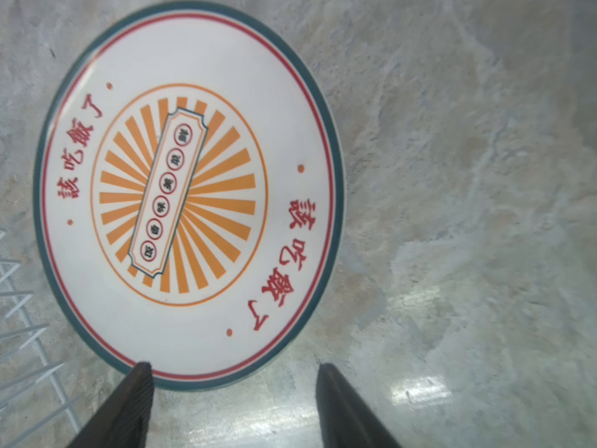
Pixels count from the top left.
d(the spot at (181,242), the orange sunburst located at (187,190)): 2.7 centimetres.
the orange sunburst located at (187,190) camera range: 14.6 centimetres.
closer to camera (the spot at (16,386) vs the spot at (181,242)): The spot at (181,242).
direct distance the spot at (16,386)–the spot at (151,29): 29.6 centimetres.
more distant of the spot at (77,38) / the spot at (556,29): The spot at (77,38).
